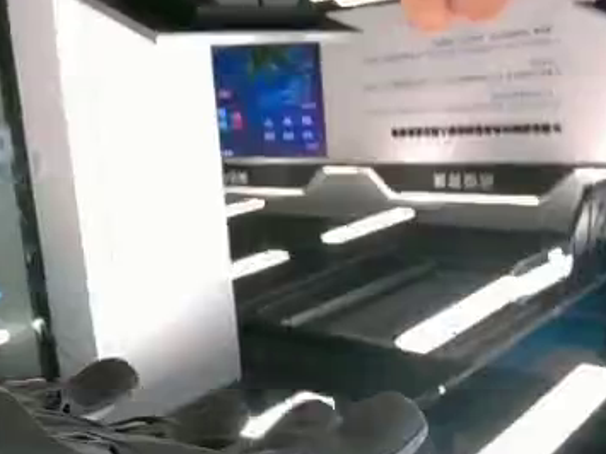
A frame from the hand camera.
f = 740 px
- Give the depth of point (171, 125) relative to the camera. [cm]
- roughly 366.1cm
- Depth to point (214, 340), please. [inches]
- roughly 154.2in
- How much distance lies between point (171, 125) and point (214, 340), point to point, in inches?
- roughly 45.6in
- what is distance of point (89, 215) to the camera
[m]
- roughly 3.364m
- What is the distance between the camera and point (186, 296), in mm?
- roughly 3770mm
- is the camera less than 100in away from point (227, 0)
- yes
